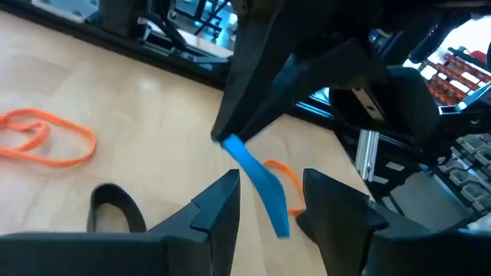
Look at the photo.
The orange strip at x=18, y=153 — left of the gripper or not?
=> yep
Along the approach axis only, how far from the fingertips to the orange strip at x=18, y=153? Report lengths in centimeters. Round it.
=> 5
